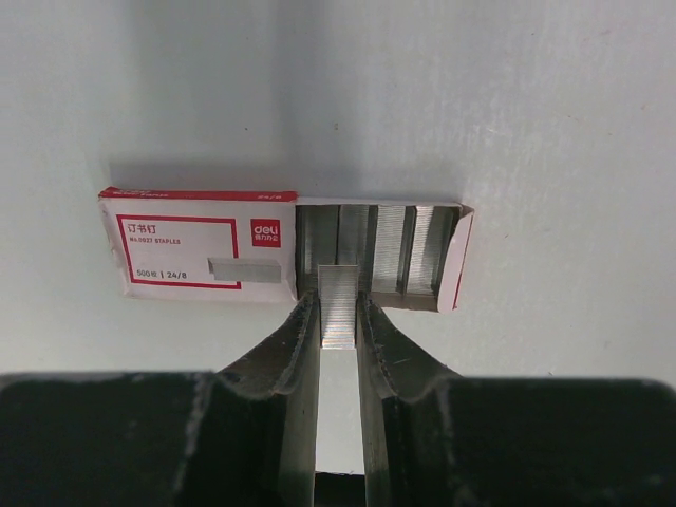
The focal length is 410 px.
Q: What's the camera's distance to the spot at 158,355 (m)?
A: Depth: 0.18 meters.
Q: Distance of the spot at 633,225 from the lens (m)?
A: I'd estimate 0.14 meters.
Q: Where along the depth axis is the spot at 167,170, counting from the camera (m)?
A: About 0.15 meters.
